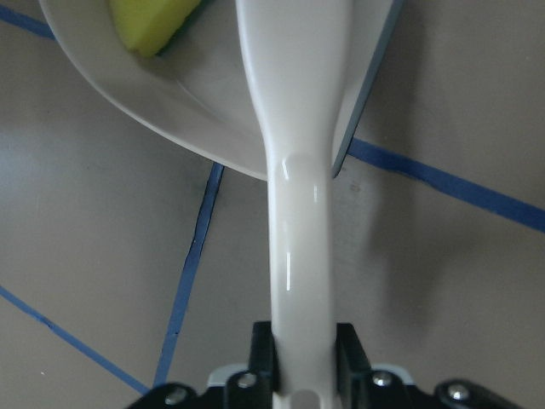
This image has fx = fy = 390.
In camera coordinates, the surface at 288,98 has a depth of 13.6 centimetres.
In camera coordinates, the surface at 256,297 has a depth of 25.3 centimetres.
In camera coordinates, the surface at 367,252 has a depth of 21.7 centimetres.
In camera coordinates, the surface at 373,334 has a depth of 22.7 centimetres.
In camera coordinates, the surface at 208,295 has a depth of 26.9 centimetres.
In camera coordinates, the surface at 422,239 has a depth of 20.4 centimetres.
